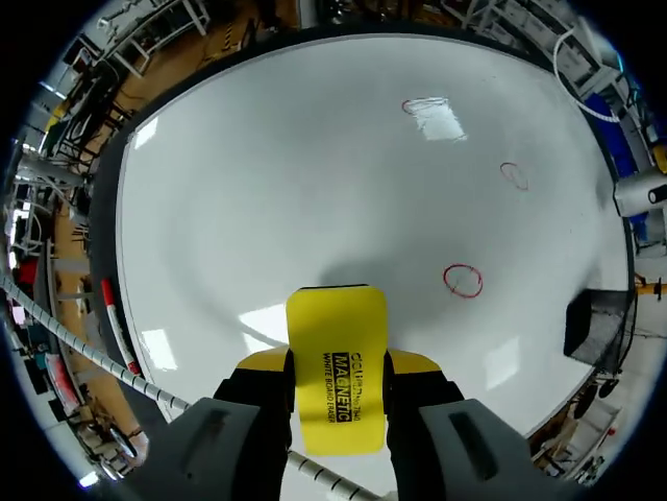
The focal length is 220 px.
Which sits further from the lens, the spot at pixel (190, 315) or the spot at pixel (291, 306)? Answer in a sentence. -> Of the spot at pixel (291, 306) and the spot at pixel (190, 315), the more remote from the camera is the spot at pixel (190, 315).
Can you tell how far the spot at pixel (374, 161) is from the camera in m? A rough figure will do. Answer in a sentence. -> Relative to the camera, the spot at pixel (374, 161) sits at a depth of 0.16 m.
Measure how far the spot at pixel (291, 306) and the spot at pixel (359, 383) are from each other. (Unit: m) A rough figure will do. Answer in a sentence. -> The segment joining the spot at pixel (291, 306) and the spot at pixel (359, 383) has a length of 0.05 m.
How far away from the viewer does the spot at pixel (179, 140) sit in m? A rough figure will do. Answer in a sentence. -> Judging by eye, the spot at pixel (179, 140) is 0.17 m from the camera.
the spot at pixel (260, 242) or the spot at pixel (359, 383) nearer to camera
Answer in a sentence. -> For the spot at pixel (260, 242) versus the spot at pixel (359, 383), closer to the camera is the spot at pixel (359, 383).
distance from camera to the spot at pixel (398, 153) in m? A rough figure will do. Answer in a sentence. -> In this image, the depth of the spot at pixel (398, 153) is roughly 0.16 m.
